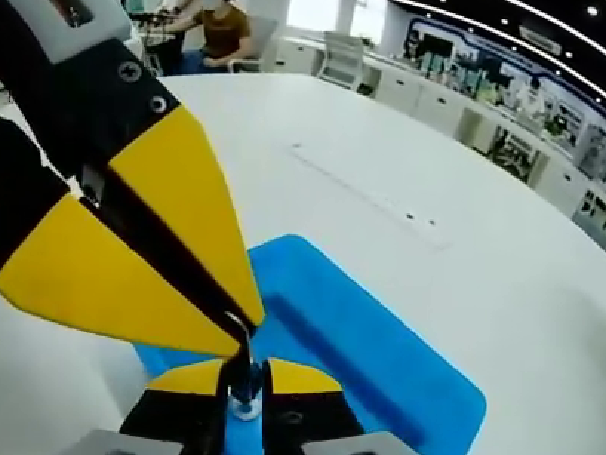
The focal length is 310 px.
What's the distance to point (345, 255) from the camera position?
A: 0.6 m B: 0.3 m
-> B
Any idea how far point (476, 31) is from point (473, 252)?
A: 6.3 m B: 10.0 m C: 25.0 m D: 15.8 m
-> A
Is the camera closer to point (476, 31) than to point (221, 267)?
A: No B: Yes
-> A
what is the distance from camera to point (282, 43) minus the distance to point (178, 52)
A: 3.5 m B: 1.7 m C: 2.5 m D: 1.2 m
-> D
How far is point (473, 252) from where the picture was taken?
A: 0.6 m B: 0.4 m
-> B
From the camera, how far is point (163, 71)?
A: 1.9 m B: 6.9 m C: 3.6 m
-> A
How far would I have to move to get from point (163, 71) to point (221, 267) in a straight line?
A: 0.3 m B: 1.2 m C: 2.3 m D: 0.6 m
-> C
